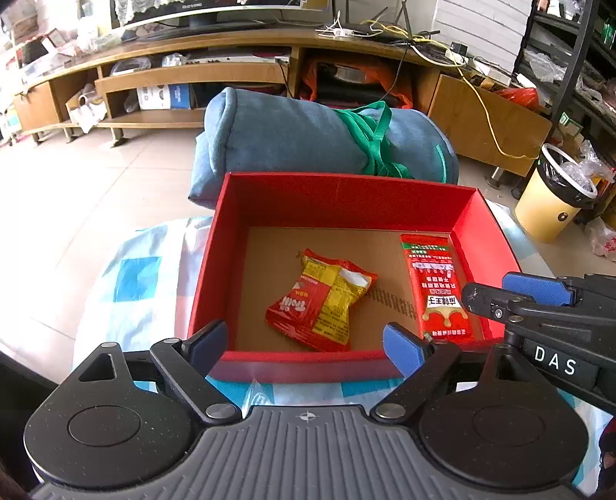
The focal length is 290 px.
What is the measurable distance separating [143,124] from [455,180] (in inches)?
36.83

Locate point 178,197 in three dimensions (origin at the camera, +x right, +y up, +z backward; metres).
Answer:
(-0.361, 0.175, -0.733)

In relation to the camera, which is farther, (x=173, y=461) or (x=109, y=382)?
(x=109, y=382)

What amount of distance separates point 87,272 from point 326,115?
25.42 inches

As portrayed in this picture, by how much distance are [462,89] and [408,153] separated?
493 mm

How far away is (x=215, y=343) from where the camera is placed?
4.74 inches

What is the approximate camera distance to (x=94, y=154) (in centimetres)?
86.9

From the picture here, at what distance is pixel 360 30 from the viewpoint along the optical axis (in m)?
0.647

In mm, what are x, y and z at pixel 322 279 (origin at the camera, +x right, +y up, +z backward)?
(13, -17, -252)

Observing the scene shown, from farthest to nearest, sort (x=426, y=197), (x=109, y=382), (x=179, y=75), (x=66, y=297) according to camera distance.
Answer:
(x=179, y=75)
(x=66, y=297)
(x=426, y=197)
(x=109, y=382)

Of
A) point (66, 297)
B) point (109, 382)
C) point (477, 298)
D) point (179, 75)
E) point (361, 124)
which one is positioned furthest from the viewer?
point (179, 75)

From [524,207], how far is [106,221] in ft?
4.394

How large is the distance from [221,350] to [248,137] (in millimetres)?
233

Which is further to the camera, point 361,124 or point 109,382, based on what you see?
point 361,124

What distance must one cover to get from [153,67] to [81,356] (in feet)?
2.911

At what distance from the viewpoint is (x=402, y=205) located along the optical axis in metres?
0.306

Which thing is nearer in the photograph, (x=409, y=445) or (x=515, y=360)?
(x=409, y=445)

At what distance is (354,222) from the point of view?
32.2 cm

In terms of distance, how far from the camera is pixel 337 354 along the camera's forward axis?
0.171 m

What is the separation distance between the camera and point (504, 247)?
0.241 metres

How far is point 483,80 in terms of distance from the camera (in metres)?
0.582

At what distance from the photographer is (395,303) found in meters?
0.270

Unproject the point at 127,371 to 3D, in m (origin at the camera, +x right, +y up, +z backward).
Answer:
(-0.054, -0.033, -0.069)
